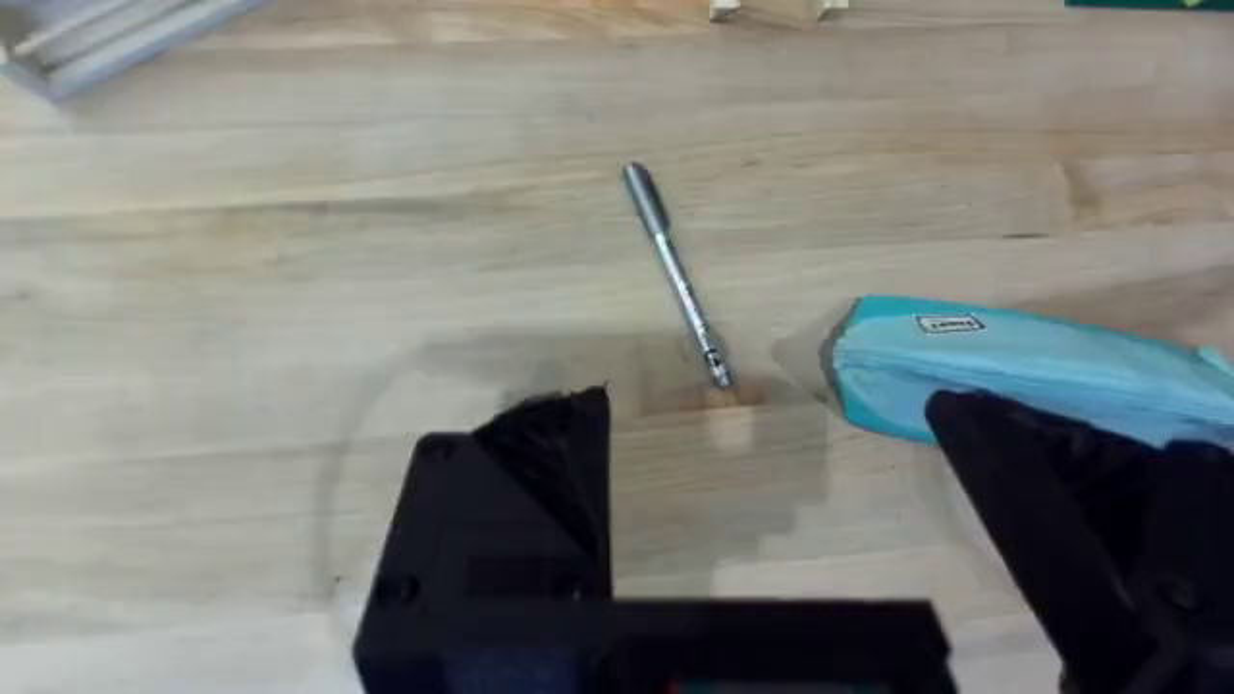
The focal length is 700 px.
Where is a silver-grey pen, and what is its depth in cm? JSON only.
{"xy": [637, 174], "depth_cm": 41.0}
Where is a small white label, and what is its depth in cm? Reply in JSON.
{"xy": [936, 324], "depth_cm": 36.7}
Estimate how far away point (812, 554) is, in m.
0.410
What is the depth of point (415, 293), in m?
0.405
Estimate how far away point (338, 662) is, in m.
0.386
